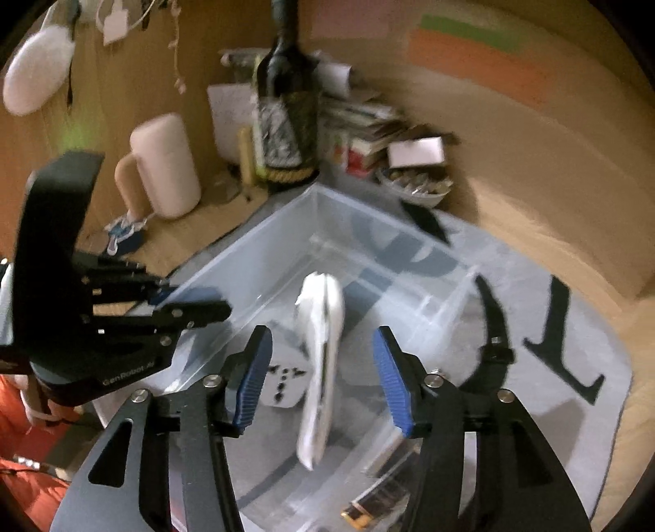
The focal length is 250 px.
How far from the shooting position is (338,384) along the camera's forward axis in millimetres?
188

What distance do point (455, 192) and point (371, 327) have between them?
10.80 inches

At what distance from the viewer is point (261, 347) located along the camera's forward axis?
96mm

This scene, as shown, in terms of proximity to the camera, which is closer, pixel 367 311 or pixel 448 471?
pixel 448 471

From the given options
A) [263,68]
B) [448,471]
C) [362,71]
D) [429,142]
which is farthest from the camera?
[362,71]

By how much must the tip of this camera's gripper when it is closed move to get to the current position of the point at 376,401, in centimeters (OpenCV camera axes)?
(4.3, 6.6, 4.9)

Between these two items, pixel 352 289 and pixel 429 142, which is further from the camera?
pixel 429 142

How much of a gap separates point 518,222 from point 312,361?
36.3 centimetres

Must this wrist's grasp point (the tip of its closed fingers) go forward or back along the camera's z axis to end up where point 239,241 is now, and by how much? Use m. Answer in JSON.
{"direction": "forward", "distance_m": 0.056}

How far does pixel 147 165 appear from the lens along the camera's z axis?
258 mm

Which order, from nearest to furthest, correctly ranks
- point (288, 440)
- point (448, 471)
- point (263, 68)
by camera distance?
point (448, 471), point (288, 440), point (263, 68)

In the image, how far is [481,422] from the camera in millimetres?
57

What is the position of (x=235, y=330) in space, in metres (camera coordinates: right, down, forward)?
(-0.078, 0.054, 0.217)

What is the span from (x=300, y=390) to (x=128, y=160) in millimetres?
332

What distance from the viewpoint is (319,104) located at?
261mm

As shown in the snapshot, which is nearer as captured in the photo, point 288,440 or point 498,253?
point 288,440

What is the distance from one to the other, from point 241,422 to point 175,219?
367mm

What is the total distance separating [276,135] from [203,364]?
0.825ft

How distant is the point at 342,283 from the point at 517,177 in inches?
11.76

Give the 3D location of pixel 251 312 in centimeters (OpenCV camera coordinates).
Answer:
(-6.6, 3.8, 22.9)

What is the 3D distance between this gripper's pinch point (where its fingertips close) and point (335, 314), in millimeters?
59

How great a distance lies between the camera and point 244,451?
150mm

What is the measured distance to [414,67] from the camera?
259 mm

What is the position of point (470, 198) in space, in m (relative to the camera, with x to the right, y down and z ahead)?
(0.235, -0.115, 0.336)

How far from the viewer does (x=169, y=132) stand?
248 mm

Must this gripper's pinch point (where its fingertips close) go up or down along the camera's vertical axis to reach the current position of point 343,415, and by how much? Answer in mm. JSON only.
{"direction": "down", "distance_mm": 74}

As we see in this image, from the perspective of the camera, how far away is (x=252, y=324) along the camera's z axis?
0.730 feet
